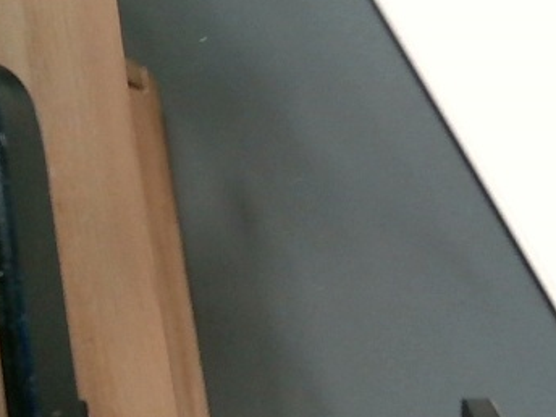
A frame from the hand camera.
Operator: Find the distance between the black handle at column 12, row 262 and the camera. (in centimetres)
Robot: 12 centimetres.
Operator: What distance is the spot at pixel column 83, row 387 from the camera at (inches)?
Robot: 8 inches.
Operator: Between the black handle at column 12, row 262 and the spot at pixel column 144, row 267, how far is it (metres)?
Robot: 0.14 metres.
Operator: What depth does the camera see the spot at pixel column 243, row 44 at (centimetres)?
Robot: 41 centimetres.
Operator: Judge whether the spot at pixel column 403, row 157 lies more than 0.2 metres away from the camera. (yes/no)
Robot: Yes.
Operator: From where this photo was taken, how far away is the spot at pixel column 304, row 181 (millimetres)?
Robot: 398 millimetres.
